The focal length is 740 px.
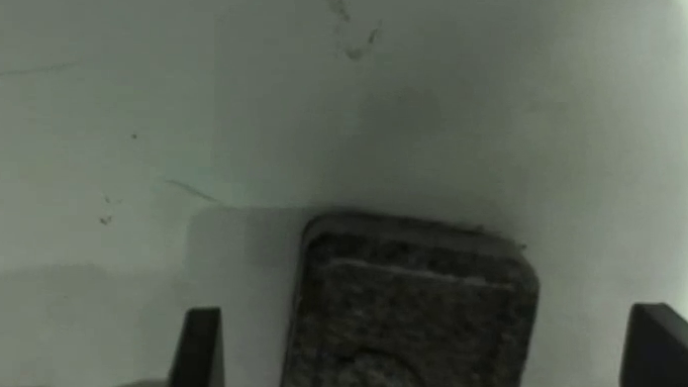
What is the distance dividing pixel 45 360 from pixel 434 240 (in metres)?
0.106

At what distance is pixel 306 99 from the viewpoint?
181 mm

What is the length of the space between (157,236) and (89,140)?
0.029 m

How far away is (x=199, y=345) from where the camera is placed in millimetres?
130

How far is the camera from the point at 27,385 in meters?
0.188

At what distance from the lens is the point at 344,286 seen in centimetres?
15.7

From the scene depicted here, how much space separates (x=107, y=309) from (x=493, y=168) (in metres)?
0.103

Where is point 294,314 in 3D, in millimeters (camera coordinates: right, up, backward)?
(-11, -27, -161)

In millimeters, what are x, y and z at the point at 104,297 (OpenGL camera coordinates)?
(-62, -27, -186)

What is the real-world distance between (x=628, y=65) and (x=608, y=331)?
2.48 inches

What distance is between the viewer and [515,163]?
0.180 meters

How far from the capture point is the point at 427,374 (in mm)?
159

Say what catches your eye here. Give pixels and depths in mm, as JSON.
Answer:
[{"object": "white worktop", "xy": [53, 165], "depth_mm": 184}, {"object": "block", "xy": [409, 360], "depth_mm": 159}]

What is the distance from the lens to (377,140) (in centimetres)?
18.1

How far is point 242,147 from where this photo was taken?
7.18 inches
